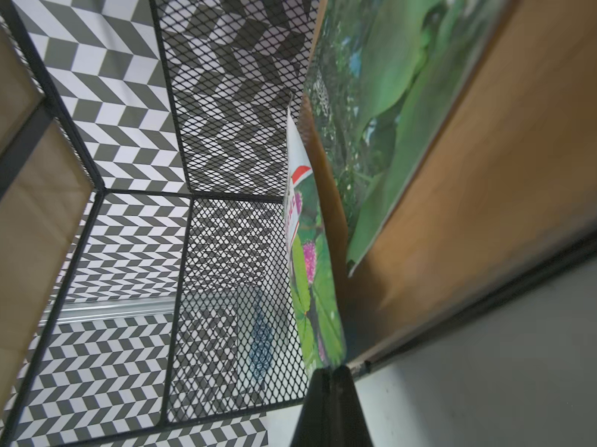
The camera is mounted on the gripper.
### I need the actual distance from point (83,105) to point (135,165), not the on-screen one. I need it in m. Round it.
0.08

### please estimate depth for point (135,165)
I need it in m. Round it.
0.33

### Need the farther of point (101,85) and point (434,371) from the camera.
point (101,85)

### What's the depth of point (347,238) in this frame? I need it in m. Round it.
0.10

